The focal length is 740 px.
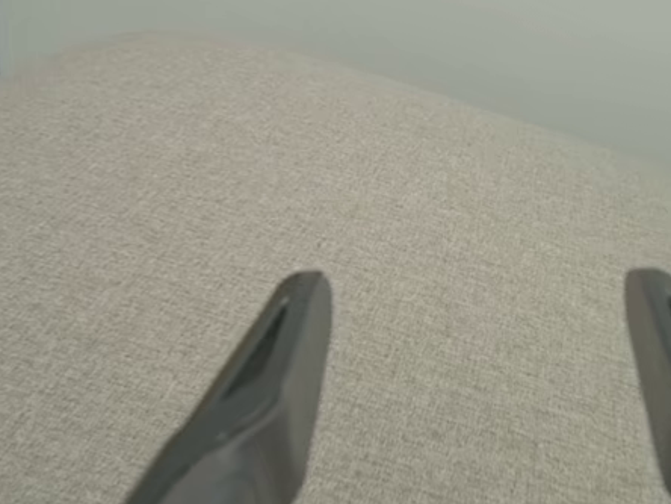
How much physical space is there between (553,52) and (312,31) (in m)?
0.25

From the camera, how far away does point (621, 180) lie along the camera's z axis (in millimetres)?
410

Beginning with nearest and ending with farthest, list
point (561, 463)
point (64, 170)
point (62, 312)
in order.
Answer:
point (561, 463) < point (62, 312) < point (64, 170)

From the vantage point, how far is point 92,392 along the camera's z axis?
23.7cm

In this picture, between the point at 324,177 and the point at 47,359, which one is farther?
the point at 324,177

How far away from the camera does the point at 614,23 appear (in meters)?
0.68

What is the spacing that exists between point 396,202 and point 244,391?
10.38 inches

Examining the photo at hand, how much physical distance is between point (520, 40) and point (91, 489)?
2.060ft

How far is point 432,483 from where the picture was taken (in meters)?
0.22

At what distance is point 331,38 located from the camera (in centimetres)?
78.0

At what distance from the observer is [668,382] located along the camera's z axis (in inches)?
3.08

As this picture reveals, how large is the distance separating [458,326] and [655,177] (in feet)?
0.73

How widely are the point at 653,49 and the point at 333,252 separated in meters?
0.53

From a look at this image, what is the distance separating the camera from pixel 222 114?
40.1 cm

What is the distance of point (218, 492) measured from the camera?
2.92 inches

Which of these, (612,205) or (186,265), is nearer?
(186,265)

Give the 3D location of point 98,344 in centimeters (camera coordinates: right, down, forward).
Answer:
(-7.2, 2.9, 25.3)

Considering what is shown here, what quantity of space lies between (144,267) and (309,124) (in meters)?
0.15

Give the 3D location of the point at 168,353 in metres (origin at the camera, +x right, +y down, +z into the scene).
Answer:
(-0.051, 0.032, 0.252)

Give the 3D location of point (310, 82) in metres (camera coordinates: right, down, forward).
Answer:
(-0.014, -0.106, 0.470)

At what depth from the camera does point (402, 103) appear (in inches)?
18.27

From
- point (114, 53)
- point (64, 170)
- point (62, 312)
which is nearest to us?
point (62, 312)

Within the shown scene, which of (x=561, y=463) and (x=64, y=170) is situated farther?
(x=64, y=170)
